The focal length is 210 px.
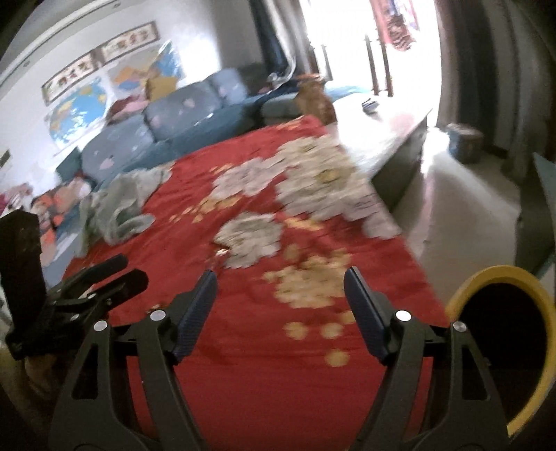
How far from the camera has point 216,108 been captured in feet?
7.871

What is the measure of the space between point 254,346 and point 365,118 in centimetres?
114.3

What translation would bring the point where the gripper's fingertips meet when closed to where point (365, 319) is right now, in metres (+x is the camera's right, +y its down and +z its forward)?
(0.036, 0.006, -0.050)

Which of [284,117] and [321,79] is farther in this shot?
[284,117]

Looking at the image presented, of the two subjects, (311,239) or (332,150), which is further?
(332,150)

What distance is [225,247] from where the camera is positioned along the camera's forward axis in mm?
296

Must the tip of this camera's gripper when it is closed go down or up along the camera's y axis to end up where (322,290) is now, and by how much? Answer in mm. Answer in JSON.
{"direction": "down", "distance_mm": 34}

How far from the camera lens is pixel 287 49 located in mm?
1978

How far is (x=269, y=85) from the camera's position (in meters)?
2.386

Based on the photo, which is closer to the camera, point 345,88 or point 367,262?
point 367,262

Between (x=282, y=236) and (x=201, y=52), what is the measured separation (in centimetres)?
332.1

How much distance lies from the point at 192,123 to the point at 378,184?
7.628ft

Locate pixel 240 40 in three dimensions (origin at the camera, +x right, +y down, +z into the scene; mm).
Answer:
(-577, -2827, 2426)

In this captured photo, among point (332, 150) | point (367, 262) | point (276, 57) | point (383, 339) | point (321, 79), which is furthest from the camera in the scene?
point (276, 57)

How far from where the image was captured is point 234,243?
0.298 meters

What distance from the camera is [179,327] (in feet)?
0.218

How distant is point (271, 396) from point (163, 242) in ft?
0.998

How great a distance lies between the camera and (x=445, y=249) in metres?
0.767

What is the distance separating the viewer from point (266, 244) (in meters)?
0.280

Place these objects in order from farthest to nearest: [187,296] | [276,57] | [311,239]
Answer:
1. [276,57]
2. [311,239]
3. [187,296]

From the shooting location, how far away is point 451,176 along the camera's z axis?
1092 millimetres

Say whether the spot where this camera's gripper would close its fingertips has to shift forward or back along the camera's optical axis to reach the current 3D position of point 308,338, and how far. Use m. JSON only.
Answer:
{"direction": "forward", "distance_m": 0.043}

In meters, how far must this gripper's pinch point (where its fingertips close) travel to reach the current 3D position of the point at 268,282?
0.110

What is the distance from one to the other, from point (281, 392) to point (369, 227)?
20.7 centimetres

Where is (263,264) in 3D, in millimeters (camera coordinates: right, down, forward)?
(-18, 53, 256)

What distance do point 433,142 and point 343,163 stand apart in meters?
1.766

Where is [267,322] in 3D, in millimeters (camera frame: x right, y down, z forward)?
(-10, 101, 196)
